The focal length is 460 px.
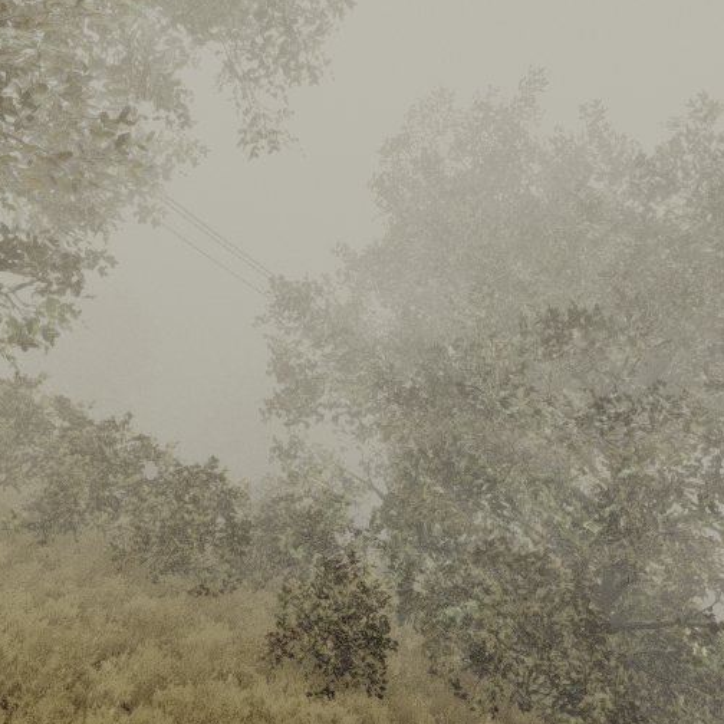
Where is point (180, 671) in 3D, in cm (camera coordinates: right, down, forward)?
(-255, 432, 625)

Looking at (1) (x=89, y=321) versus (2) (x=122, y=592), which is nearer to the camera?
(2) (x=122, y=592)

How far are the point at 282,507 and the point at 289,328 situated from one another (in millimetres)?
5250

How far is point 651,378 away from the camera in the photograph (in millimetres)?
10641

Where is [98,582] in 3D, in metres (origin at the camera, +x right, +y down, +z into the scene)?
(-4.98, 4.15, 8.34)

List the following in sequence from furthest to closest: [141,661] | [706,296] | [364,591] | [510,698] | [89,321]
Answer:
[89,321] → [510,698] → [706,296] → [364,591] → [141,661]

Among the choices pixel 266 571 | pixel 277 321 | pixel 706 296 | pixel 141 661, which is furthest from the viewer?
pixel 277 321

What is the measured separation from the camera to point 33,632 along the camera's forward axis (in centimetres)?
531

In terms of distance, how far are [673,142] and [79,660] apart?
13.7 m

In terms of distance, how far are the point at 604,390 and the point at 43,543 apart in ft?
42.2

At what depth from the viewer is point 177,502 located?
10.4 m

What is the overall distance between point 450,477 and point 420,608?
9.28ft

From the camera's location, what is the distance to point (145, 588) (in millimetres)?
9344

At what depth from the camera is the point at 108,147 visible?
8202mm

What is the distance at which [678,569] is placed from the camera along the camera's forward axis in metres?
11.3

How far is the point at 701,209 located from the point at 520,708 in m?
10.4

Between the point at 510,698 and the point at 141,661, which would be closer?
the point at 141,661

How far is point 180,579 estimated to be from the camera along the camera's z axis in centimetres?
1064

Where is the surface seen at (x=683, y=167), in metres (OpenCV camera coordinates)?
(5.91, -3.60, 8.92)

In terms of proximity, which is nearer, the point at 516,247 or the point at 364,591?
the point at 364,591

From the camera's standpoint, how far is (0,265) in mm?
6166

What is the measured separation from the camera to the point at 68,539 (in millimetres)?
10175

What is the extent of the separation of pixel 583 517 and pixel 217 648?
22.3ft
